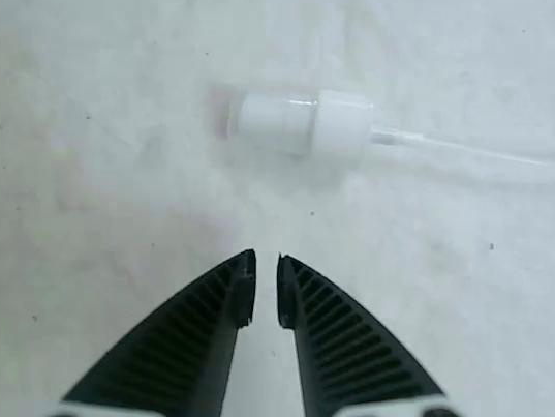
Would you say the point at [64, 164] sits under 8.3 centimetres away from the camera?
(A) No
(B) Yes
A
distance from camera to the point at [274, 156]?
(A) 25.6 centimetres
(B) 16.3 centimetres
B
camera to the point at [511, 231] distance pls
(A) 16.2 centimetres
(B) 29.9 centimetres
A
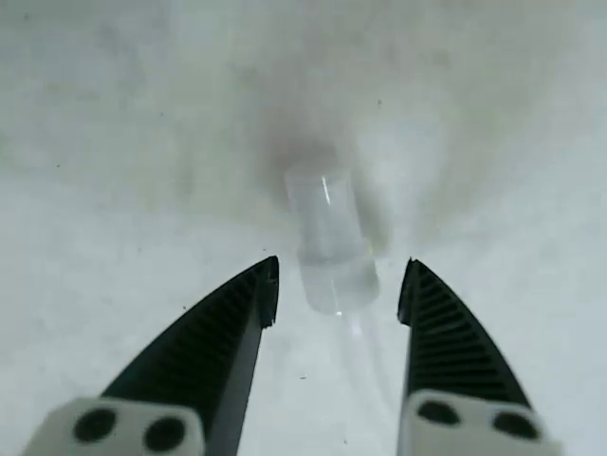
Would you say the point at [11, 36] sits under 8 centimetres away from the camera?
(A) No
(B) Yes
A
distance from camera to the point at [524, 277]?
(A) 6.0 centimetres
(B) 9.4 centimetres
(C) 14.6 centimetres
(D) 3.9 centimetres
C
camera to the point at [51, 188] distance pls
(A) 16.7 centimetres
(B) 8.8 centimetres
A
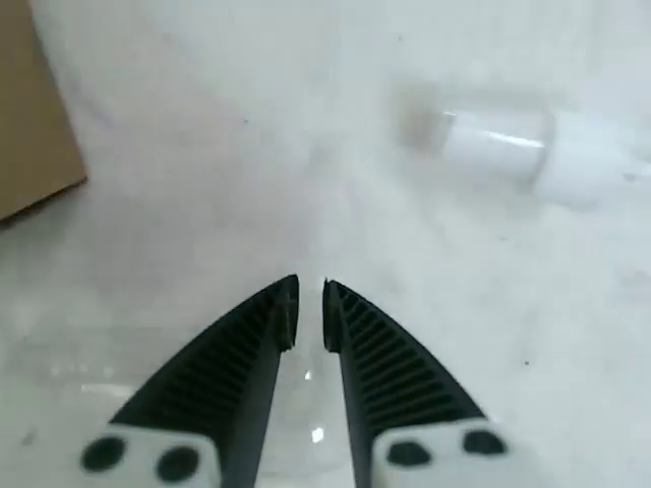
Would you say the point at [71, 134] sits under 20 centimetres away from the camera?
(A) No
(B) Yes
B
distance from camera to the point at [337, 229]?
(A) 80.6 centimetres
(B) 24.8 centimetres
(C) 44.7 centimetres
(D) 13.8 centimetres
D
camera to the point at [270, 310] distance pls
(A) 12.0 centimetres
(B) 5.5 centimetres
A
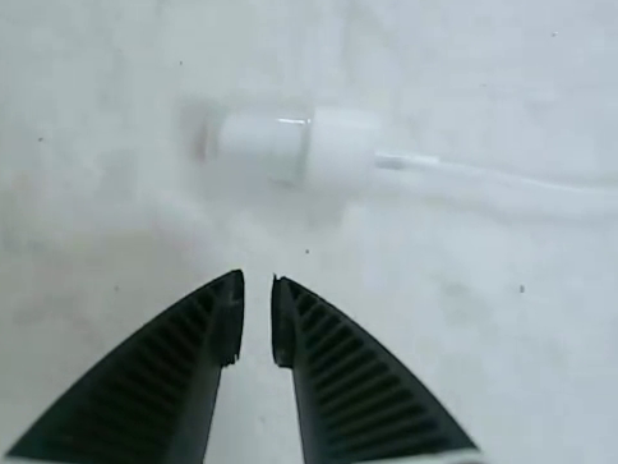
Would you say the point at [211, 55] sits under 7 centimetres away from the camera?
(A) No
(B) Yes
A
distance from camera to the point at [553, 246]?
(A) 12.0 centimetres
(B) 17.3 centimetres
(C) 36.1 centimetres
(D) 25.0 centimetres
B
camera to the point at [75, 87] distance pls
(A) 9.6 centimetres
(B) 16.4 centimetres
B
